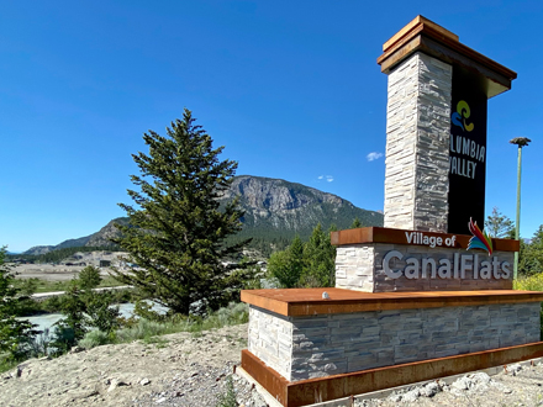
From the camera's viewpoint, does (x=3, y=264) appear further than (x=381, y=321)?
Yes

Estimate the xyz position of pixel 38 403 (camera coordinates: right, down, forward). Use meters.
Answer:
(-3.69, 3.23, 5.53)

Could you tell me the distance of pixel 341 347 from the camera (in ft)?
14.3

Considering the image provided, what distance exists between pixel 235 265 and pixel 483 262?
15108 mm

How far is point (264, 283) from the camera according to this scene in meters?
43.8

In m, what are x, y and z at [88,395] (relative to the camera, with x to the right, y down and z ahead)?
(-2.94, 3.13, 5.51)

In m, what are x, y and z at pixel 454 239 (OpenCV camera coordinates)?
(3.61, 0.72, 5.86)

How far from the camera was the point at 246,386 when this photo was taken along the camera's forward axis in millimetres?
5078

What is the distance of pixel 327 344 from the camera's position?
14.0 ft

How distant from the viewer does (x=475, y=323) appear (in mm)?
5459

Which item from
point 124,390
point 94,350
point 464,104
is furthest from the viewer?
point 94,350

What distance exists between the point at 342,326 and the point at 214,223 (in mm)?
14520

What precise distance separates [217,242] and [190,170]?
4.39m

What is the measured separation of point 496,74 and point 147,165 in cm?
1786

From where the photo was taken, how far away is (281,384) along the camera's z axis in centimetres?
413

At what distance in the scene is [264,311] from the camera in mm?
5060

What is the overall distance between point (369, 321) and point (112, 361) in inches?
219

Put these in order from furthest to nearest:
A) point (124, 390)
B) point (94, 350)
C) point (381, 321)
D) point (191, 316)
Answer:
point (191, 316)
point (94, 350)
point (124, 390)
point (381, 321)

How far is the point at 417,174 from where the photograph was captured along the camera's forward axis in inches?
230

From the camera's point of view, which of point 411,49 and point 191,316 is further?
point 191,316

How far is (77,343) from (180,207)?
28.6 feet

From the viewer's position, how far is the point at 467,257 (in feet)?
20.0

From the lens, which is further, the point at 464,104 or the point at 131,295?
the point at 131,295
